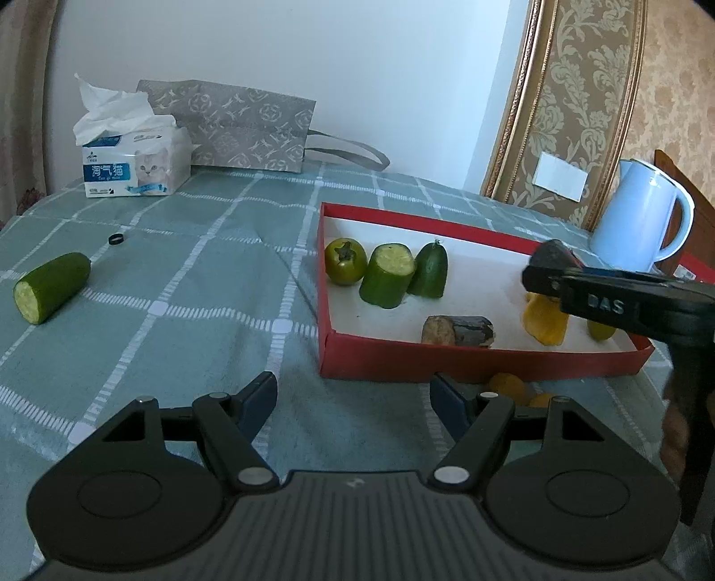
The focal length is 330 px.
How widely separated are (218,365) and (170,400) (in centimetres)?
3.5

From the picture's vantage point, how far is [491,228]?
48.3cm

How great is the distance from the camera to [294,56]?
0.61 meters

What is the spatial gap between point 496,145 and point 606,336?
0.56 metres

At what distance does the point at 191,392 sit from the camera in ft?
0.51

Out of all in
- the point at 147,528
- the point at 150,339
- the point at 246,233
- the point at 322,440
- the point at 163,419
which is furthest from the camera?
the point at 246,233

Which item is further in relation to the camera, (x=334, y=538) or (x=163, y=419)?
(x=163, y=419)

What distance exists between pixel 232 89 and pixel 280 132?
0.340ft

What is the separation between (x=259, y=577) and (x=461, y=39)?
2.973ft

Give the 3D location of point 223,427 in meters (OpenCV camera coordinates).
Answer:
(-0.034, 0.034, 0.078)

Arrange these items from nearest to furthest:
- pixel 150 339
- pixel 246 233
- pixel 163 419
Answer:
1. pixel 163 419
2. pixel 150 339
3. pixel 246 233

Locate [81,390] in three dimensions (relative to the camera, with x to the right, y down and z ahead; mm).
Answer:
(-147, 50, 130)

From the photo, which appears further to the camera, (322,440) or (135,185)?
(135,185)

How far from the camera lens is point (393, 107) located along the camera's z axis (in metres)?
0.70

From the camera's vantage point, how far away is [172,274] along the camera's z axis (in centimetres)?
23.2

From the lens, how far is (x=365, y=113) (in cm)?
70.2

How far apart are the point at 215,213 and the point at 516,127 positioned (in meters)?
0.68

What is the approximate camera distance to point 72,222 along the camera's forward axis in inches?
10.15

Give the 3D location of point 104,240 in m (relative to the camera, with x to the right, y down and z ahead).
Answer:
(-0.235, -0.054, 0.247)

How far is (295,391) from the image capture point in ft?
0.57

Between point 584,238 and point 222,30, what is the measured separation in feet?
3.17

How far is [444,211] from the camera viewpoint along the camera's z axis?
1.611 ft

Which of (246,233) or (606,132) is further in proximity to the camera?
(606,132)
